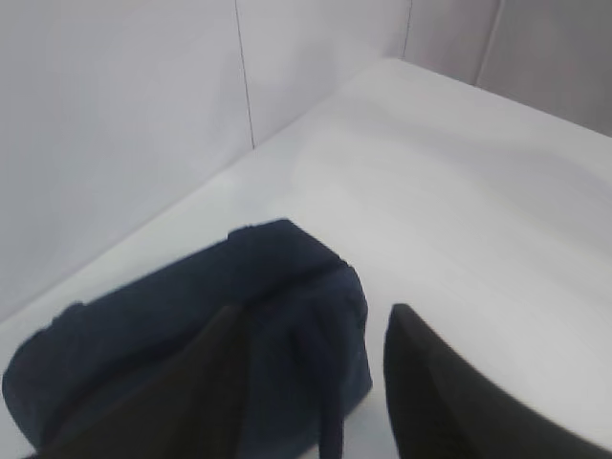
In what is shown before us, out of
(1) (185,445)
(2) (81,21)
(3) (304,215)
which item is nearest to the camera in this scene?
(1) (185,445)

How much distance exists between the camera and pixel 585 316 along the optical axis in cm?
46.1

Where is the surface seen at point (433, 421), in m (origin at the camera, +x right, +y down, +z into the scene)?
(0.021, 0.034, 0.079)

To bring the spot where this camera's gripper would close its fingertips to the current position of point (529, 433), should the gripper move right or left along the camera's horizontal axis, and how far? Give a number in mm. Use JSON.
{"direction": "right", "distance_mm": 29}

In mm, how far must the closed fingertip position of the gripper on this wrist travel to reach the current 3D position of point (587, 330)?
430

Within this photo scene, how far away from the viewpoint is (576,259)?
51.0cm

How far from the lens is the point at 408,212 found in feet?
1.85

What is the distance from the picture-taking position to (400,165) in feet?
2.05

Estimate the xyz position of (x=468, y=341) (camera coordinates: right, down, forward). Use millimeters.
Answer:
(151, 119, 442)

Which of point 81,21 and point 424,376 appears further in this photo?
point 81,21

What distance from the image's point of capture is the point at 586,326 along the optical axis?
454mm

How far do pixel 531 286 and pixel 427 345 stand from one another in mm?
446

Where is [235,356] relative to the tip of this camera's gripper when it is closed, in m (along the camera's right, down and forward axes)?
(-0.018, -0.001, -0.017)

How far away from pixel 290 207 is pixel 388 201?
121mm

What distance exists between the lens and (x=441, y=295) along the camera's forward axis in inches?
18.82

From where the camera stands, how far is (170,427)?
0.07 meters

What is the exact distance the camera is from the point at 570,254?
514 millimetres

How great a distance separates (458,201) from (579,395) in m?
0.24

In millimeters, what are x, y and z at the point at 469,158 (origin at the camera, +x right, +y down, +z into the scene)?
(219, -75, 632)

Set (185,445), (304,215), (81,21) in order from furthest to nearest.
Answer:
(304,215) > (81,21) > (185,445)

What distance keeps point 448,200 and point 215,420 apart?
20.78 inches

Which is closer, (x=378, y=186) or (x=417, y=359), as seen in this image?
(x=417, y=359)

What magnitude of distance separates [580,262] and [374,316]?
23.6 cm

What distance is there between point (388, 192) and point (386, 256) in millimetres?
104

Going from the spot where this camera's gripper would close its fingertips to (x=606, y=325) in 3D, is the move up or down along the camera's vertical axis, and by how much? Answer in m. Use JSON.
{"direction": "down", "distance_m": 0.075}

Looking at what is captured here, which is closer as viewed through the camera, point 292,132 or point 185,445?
point 185,445

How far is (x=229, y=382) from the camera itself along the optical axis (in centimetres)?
9.9
